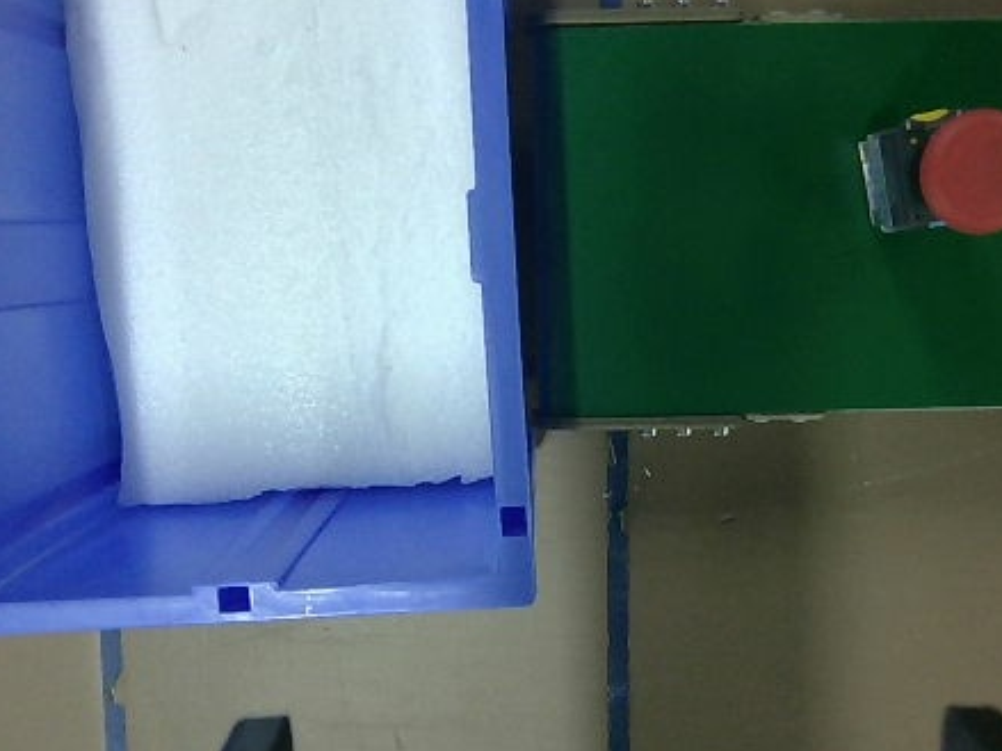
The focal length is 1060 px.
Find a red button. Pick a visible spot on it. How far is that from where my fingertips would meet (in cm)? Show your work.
Where the fingertips would meet: pixel (608, 737), depth ≈ 16.0 cm
Red button: pixel (984, 165), depth ≈ 33.2 cm
Forward = object depth - fingertip depth = 33.2 - 16.0 = 17.2 cm
Right of the fingertips ≈ 13.1 cm
Down from the fingertips ≈ -11.8 cm
Distance = sqrt(forward^2 + right^2 + down^2) = sqrt(17.2^2 + 13.1^2 + (-11.8)^2) = 24.6 cm
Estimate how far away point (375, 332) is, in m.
0.427
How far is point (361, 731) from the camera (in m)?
0.490
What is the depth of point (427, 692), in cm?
48.7
